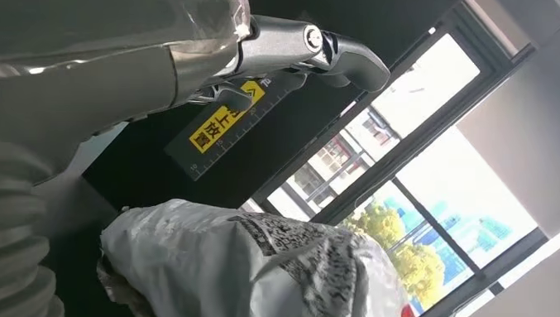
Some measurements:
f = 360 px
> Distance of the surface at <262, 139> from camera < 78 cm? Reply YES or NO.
YES
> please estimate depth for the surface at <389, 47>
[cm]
It's roughly 34.8 cm from the lens.
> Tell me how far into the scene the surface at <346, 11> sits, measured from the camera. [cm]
Close to 35.0 cm.
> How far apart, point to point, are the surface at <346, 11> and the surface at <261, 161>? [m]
Looks like 0.171 m.
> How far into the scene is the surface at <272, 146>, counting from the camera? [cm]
37.3 cm.
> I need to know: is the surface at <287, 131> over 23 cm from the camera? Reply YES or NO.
YES
